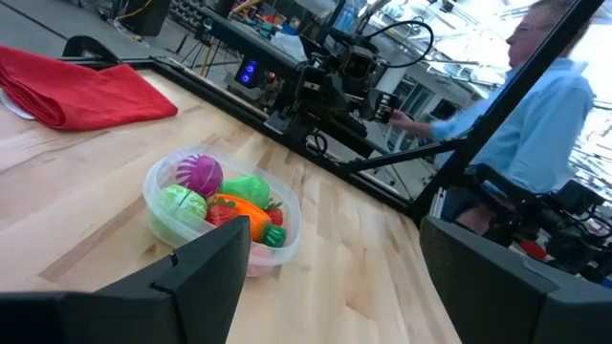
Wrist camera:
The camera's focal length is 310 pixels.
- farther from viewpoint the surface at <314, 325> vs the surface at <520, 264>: surface at <314, 325>
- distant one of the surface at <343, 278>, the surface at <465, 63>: surface at <465, 63>
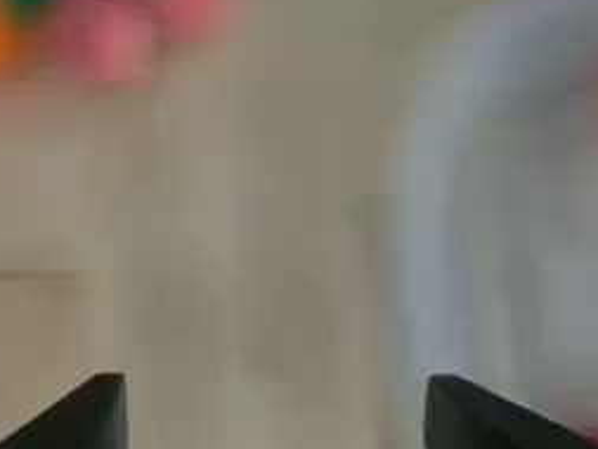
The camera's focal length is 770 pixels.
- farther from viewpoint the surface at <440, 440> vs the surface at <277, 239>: surface at <277, 239>
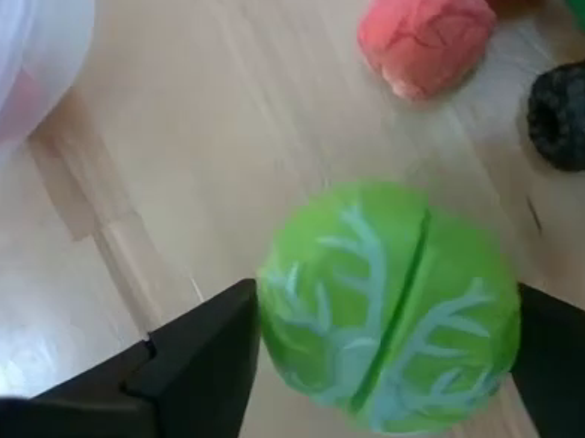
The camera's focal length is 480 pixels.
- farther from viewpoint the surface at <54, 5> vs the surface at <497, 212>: surface at <54, 5>
